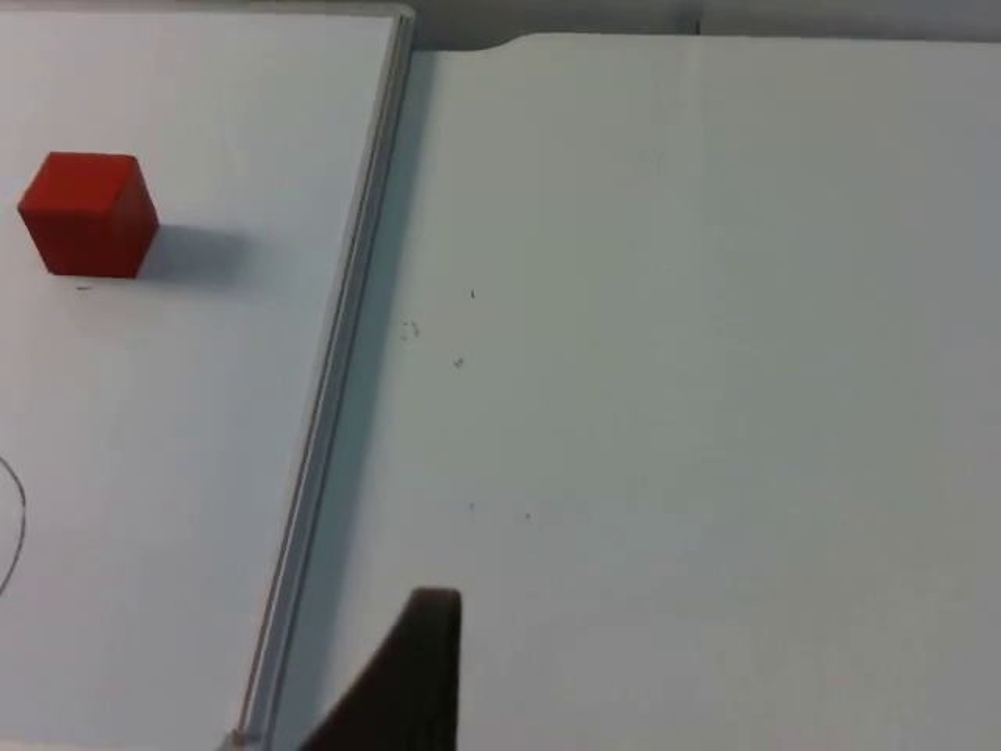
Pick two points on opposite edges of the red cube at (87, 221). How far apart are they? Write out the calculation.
Real size ≈ 6.9 cm
Opposite edges: (85, 276), (91, 153)
Apparent size = √((91 − 85)² + (276 − 153)²) = 123 px
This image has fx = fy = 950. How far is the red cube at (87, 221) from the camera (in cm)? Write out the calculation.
Distance = focal length × real size ÷ apparent size = 950 × 6.9 ÷ 123 = 53.3 cm
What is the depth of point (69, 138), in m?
0.638
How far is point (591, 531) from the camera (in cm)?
44.8
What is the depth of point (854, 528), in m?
0.446
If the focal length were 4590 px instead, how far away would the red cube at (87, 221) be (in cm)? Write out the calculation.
Distance = focal length × real size ÷ apparent size = 4590 × 6.9 ÷ 123 = 257.5 cm
